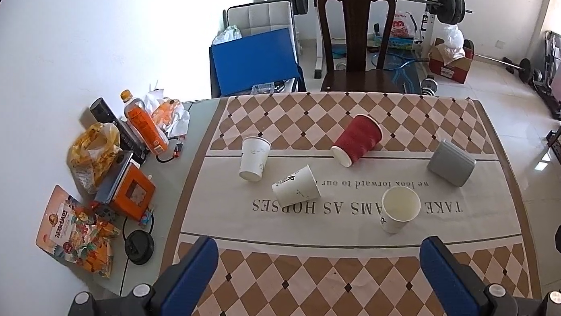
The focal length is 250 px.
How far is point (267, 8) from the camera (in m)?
1.175
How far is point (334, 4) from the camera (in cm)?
192.9
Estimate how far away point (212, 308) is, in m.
0.401
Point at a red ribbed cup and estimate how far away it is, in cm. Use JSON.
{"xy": [363, 133], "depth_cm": 55.4}
